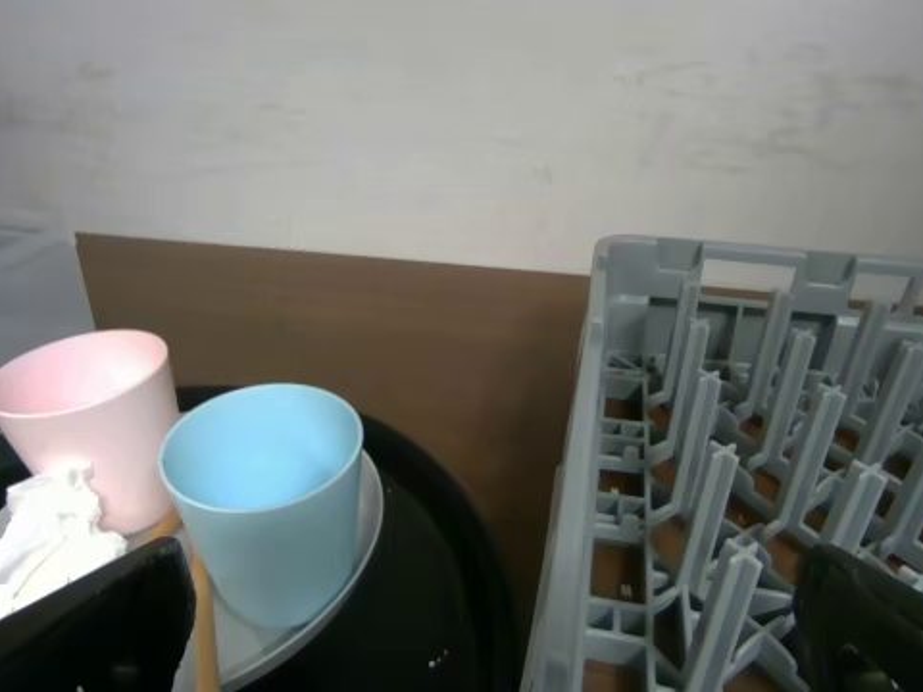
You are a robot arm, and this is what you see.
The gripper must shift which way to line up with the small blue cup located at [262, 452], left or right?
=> left
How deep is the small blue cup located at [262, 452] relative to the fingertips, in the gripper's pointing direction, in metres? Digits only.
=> 0.160
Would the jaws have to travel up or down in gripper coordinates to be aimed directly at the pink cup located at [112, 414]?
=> down
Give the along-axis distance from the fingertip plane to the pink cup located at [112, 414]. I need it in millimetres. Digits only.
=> 159
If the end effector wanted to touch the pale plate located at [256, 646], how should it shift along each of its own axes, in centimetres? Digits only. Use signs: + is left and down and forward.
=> 9.5, 14.9, 10.9
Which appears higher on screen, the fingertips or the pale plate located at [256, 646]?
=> The fingertips.
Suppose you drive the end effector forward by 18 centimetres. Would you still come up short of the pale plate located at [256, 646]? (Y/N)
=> N.
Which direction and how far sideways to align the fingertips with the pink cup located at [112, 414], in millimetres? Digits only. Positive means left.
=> 162
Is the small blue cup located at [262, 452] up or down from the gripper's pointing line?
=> down
